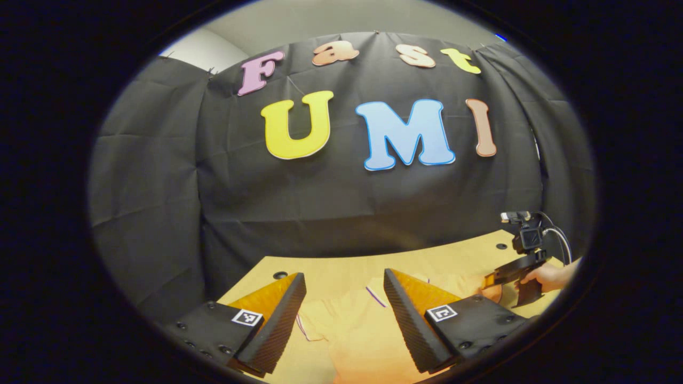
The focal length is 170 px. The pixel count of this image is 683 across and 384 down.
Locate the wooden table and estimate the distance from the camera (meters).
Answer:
(341, 269), 0.567 meters

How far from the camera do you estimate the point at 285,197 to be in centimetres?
68.9

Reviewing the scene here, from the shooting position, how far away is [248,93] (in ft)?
2.150

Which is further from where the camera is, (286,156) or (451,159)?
(286,156)

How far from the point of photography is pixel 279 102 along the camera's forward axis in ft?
2.109

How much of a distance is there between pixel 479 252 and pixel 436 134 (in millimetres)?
556

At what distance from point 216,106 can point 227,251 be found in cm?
97.9

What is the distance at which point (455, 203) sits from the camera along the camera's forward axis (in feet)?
1.945

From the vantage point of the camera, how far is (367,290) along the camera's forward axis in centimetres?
42.2

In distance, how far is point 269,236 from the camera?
28.37 inches

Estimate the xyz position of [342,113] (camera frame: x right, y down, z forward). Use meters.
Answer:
(0.004, -0.384, 0.625)

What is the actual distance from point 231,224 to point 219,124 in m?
0.636

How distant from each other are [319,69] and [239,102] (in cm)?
46.8

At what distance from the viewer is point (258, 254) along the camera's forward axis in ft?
2.448

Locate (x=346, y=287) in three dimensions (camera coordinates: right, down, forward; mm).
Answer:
(14, 317, 453)

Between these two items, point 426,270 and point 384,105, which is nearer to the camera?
point 426,270

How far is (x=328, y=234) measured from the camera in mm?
680

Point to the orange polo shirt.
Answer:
[352,333]

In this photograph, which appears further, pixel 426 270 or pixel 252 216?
pixel 252 216
